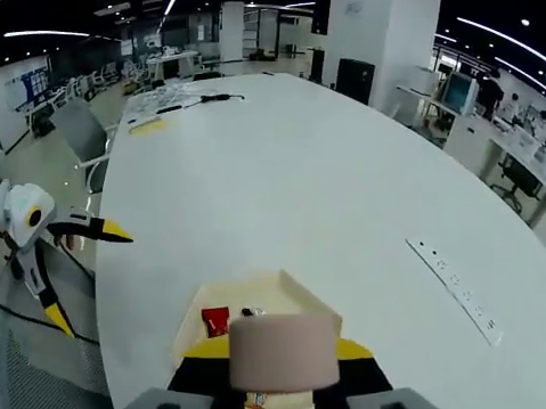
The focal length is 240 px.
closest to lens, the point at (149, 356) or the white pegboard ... no white pegboard in view
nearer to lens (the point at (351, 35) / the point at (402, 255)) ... point at (402, 255)
